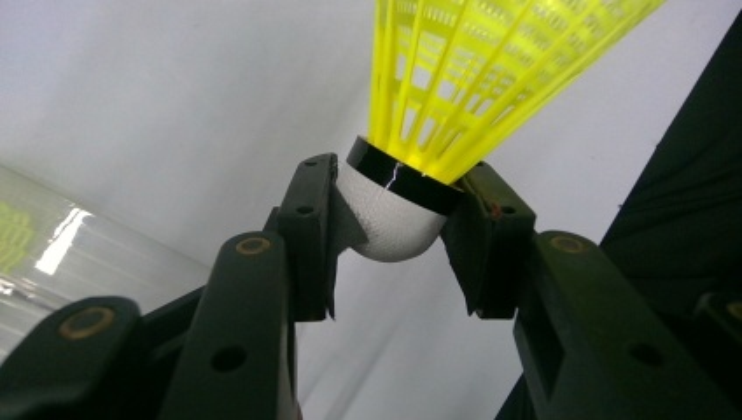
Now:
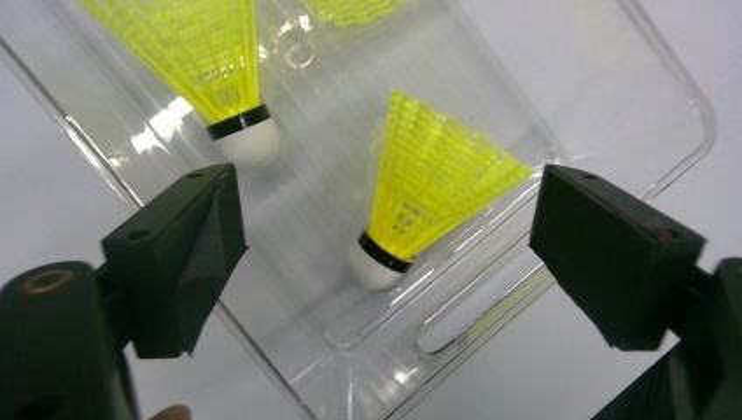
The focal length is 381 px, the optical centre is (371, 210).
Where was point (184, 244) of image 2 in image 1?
on the gripper
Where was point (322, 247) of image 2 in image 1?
out of view
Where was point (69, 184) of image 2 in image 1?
out of view
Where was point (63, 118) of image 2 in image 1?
out of view
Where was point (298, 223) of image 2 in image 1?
out of view
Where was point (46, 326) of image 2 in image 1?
on the gripper
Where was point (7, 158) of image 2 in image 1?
out of view
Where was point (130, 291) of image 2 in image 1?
on the gripper
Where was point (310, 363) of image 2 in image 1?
out of view
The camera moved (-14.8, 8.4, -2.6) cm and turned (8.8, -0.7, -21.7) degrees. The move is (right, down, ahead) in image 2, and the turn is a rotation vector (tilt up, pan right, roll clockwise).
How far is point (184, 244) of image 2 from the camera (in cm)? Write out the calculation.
Same point in image 1: it moves with the camera, so can't triangulate
Depth ≈ 7.6 cm
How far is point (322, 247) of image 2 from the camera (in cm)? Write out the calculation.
Same point in image 1: out of view, so can't triangulate
Depth ≈ 18.2 cm
